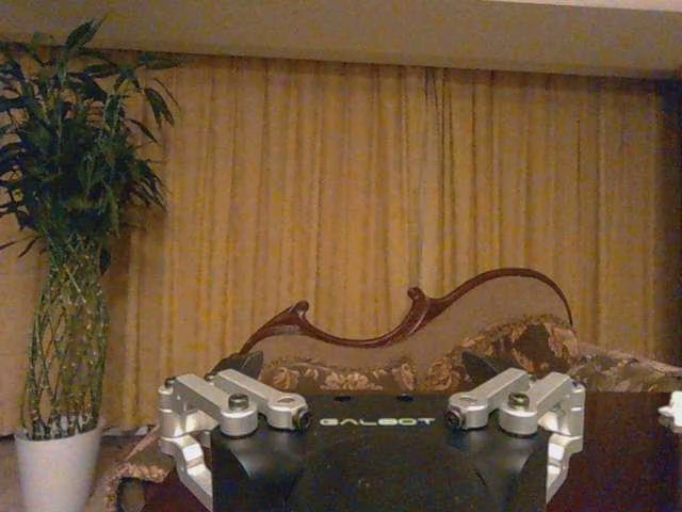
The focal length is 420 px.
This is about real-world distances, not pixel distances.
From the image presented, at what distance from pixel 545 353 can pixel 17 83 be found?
103.87 inches

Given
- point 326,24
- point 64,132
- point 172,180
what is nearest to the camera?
point 64,132

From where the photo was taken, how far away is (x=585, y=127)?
2.738 metres

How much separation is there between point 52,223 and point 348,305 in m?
1.585

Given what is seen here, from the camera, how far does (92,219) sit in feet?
6.068

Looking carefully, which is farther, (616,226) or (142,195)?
(616,226)

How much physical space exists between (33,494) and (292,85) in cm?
242.5

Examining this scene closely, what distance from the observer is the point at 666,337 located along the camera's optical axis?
2717 millimetres

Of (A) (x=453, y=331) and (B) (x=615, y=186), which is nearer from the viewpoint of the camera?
(A) (x=453, y=331)

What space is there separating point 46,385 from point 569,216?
9.945ft

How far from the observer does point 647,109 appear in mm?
2769

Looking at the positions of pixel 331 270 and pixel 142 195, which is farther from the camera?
pixel 331 270

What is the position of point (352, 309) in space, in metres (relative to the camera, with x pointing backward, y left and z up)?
(-2.611, -0.058, -0.304)

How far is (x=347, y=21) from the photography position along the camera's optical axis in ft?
6.840

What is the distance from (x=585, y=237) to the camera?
2709mm

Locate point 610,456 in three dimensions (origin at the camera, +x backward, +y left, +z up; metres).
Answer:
(-0.591, -0.380, -0.278)

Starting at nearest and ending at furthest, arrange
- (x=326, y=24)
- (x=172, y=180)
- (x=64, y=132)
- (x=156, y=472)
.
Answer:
(x=156, y=472) → (x=64, y=132) → (x=326, y=24) → (x=172, y=180)

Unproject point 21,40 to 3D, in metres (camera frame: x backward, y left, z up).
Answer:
(-2.330, 1.792, 1.232)

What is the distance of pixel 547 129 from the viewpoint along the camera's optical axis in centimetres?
271.9

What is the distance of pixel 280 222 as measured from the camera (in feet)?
8.440

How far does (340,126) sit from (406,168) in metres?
0.486

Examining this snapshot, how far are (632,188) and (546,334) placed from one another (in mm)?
1578

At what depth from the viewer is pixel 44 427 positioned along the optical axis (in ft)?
5.865
